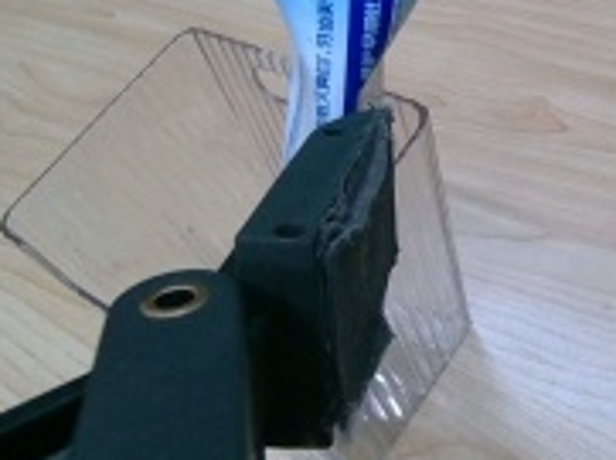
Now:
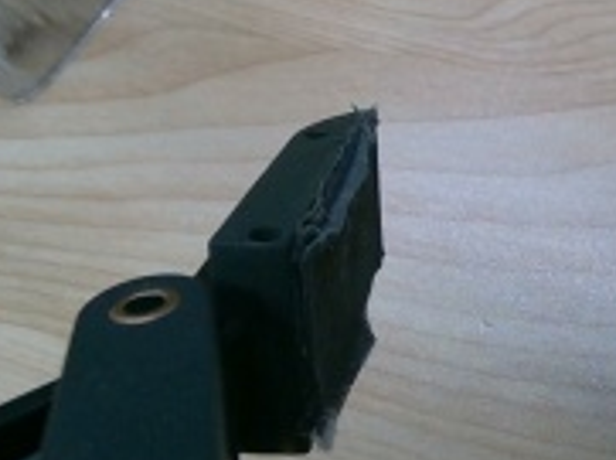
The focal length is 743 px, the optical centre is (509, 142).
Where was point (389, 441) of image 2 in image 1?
out of view
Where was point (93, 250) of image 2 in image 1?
out of view
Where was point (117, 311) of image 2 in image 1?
on the gripper
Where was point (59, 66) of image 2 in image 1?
out of view
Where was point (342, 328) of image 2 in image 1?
on the gripper
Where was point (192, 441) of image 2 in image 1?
on the gripper
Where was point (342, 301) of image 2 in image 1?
on the gripper
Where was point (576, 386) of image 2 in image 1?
out of view
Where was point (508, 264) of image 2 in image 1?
out of view
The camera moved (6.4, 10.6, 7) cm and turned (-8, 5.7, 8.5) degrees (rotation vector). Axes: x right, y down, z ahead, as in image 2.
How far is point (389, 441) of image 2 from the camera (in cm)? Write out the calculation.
In image 1: out of view, so can't triangulate
Estimated depth ≈ 13.6 cm
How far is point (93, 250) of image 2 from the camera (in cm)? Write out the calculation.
In image 1: out of view, so can't triangulate
Estimated depth ≈ 16.8 cm
